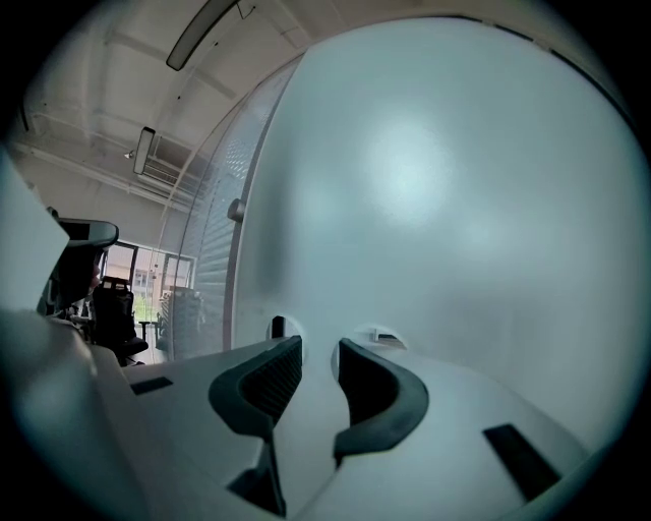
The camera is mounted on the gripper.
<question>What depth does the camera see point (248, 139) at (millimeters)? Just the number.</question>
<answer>322</answer>
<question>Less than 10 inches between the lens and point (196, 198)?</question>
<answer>no</answer>
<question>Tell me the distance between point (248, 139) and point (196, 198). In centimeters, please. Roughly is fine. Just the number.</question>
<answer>30</answer>
